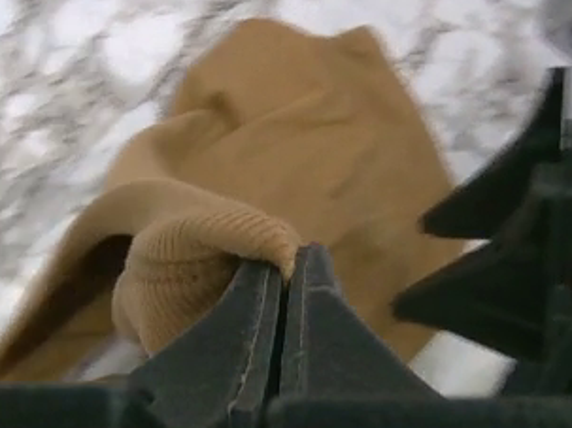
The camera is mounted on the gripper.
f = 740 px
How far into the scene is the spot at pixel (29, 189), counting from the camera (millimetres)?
428
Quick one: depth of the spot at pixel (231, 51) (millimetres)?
501
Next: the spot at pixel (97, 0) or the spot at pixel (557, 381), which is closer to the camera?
spot at pixel (557, 381)
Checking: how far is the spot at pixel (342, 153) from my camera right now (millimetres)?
509
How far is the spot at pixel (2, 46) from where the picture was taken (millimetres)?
448
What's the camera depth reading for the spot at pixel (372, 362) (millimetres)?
87
